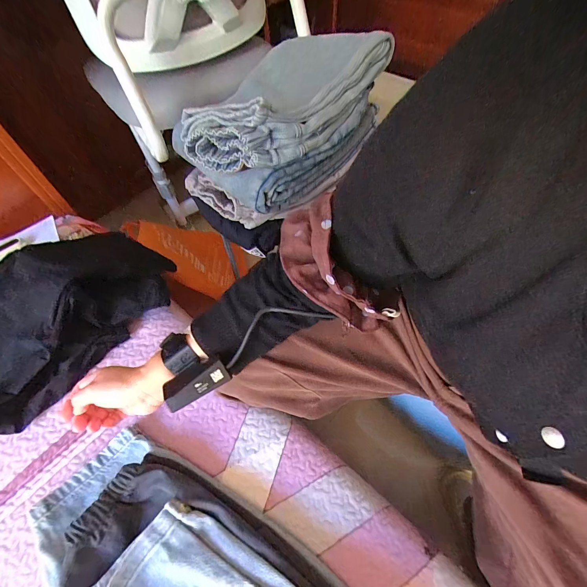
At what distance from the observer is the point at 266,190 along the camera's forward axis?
1.415 ft

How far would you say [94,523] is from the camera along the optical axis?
35.2 centimetres

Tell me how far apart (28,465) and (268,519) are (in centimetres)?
35.7

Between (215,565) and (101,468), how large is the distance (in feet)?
0.697

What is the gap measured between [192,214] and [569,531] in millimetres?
1143

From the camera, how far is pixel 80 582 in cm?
32.5

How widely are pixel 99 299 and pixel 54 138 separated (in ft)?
2.434

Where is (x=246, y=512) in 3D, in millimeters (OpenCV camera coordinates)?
(-62, 289, 396)

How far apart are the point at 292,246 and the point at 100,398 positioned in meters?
0.290

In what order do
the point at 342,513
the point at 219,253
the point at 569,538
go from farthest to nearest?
the point at 219,253
the point at 342,513
the point at 569,538

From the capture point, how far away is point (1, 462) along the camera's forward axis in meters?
0.439

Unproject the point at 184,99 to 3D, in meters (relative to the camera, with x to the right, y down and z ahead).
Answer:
(-0.258, -0.458, 0.707)

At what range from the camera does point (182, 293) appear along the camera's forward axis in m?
0.795

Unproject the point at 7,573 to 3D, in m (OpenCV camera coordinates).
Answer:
(-0.353, 0.345, 0.371)

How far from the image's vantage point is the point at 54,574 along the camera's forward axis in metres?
0.355

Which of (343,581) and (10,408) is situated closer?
(343,581)

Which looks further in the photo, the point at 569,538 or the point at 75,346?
the point at 75,346

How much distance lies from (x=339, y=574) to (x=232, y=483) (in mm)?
170

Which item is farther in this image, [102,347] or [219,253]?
[219,253]

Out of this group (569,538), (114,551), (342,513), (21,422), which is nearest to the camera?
(569,538)

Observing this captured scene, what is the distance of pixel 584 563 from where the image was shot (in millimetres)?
298

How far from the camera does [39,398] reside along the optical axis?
46.2 centimetres

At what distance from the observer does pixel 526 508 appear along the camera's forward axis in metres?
0.336
